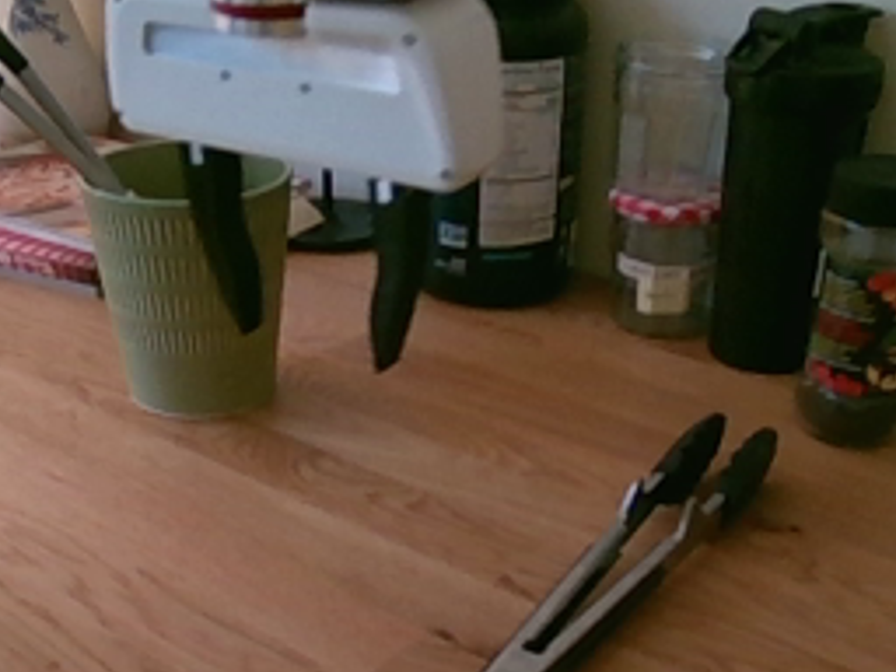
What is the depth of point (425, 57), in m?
0.534
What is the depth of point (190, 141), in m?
0.648
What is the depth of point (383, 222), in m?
0.601
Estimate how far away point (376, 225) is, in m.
0.604
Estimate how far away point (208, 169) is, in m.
0.649
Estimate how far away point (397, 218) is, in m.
0.602
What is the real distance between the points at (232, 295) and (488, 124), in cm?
17.2
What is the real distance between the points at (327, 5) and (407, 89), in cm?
4.5
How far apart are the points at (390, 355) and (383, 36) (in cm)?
15.6
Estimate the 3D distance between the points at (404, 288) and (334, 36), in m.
0.120
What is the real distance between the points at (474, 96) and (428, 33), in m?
0.036
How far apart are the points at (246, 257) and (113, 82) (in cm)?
10.2
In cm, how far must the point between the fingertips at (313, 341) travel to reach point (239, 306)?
4.3
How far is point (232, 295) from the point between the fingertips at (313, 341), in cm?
4.6
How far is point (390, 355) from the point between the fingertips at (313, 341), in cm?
4.8
